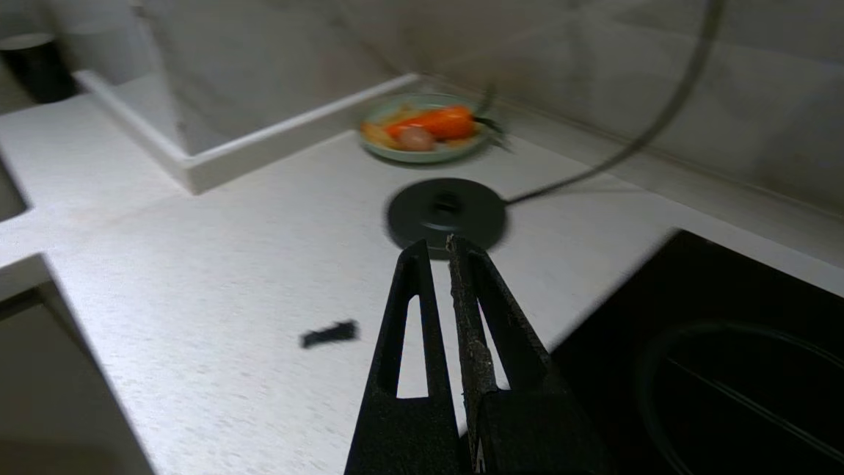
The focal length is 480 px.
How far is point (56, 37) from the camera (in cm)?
81.4
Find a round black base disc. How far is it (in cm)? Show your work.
Position in the image: (445, 206)
Opposite edges: (387, 218), (505, 218)
Apparent size = 505 − 387 = 118 px
Real size ≈ 12.7 cm
Depth = focal length × real size ÷ apparent size = 480 × 12.7 ÷ 118 = 51.7 cm
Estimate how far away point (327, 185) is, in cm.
59.9
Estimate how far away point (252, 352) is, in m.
0.409
